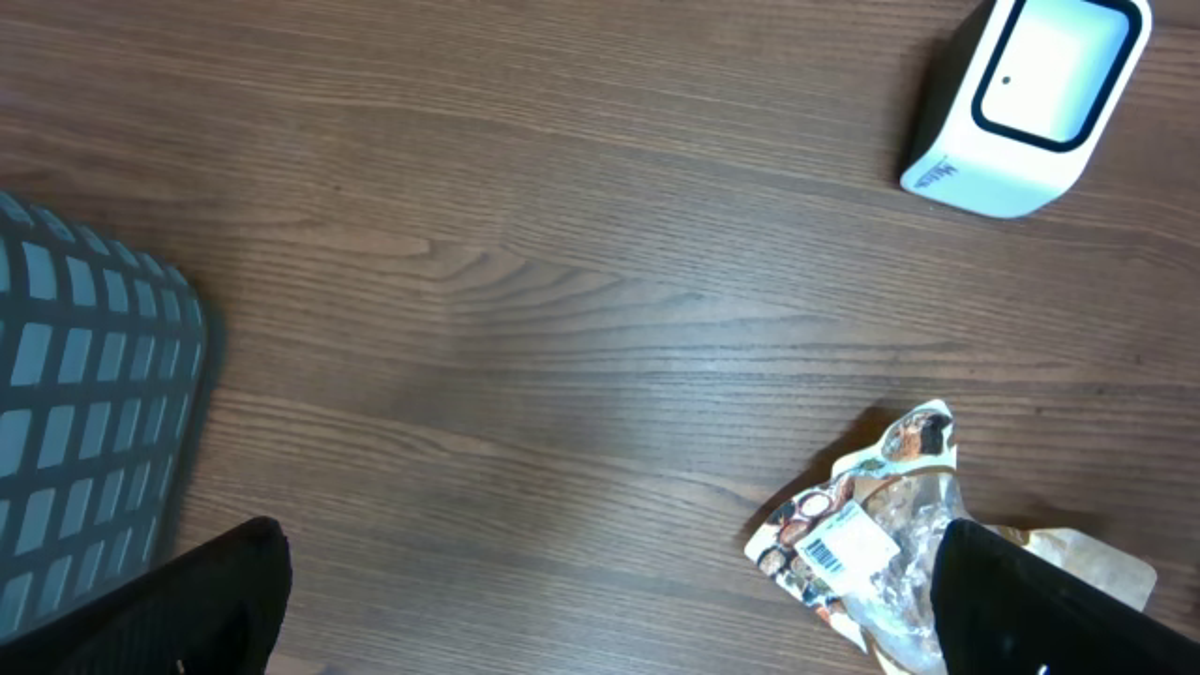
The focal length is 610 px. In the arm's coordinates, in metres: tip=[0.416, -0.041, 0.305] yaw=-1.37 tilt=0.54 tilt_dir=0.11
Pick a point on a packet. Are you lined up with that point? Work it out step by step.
Packet: pixel (844, 544)
Where the gripper would land: (577, 428)
Gap right in the image ≈ 0.165 m
Gap up in the image ≈ -0.069 m
Image right, in the arm's axes = (cos(yaw), sin(yaw)) = (cos(-1.37), sin(-1.37)) = (0.199, -0.980)
Image up, in the arm's axes = (-sin(yaw), cos(yaw)) = (0.980, 0.199)
Move = gap right × image right + gap up × image up = 0.165 × (0.199, -0.980) + (-0.069) × (0.980, 0.199) = (-0.035, -0.175) m
Target = tip + move = (0.416, -0.041) + (-0.035, -0.175) = (0.381, -0.216) m
Distance to move = √((-0.035)² + (-0.175)²) = 0.178 m
Lined up (within 0.02 m)? 0.178 ≥ 0.02, so no
